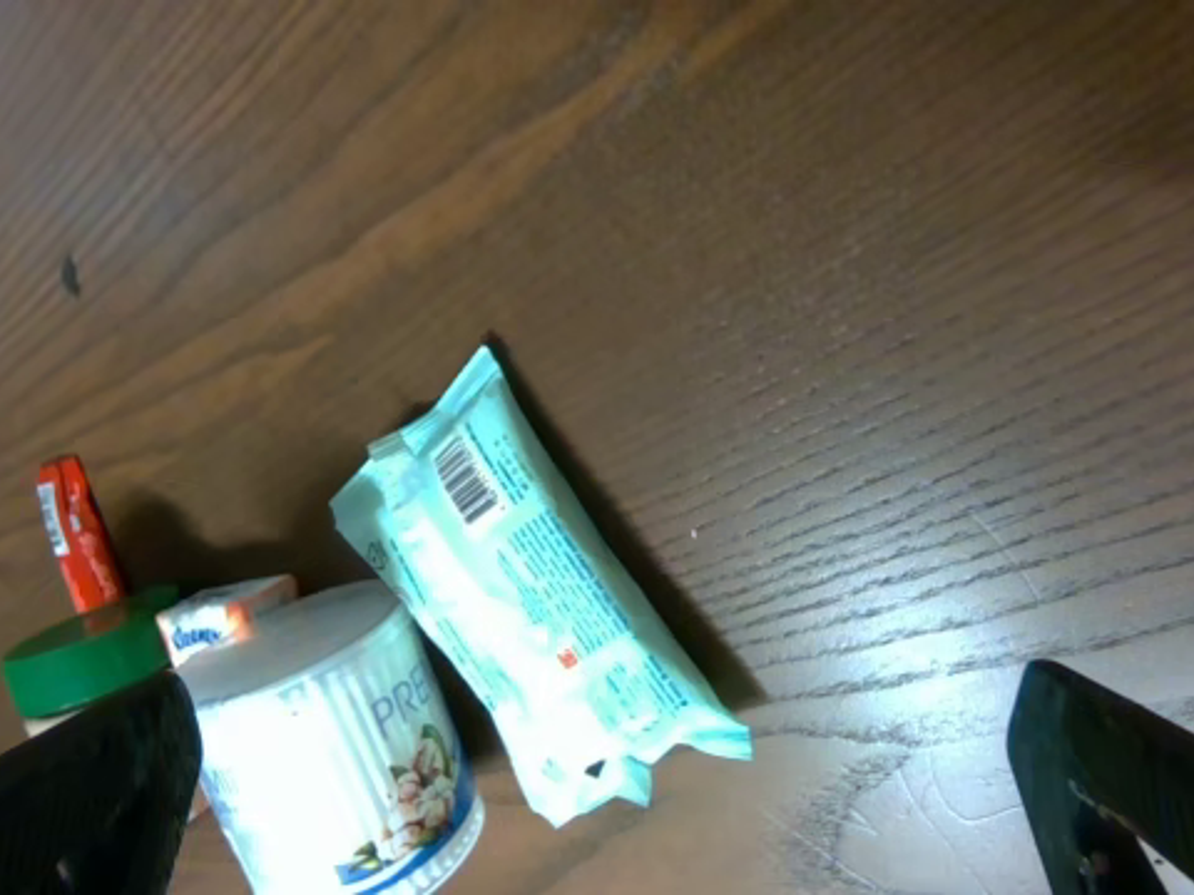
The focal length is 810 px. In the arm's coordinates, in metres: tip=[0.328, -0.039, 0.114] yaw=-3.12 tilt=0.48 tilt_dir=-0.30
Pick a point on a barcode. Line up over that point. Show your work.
Barcode: at (473, 495)
Spot straight below the gripper: (811, 459)
Gap right in the image ≈ -0.090 m
Gap up in the image ≈ -0.019 m
Image right, in the arm's axes = (cos(yaw), sin(yaw)) = (cos(-3.12), sin(-3.12)) = (-1.000, -0.022)
Image up, in the arm's axes = (-sin(yaw), cos(yaw)) = (0.022, -1.000)
Move = gap right × image right + gap up × image up = -0.090 × (-1.000, -0.022) + (-0.019) × (0.022, -1.000) = (0.090, 0.021) m
Target = tip + move = (0.328, -0.039) + (0.090, 0.021) = (0.418, -0.018) m
Distance to move = √(0.090² + 0.021²) = 0.092 m
Lined up already (within 0.02 m)? 0.092 ≥ 0.02, so no
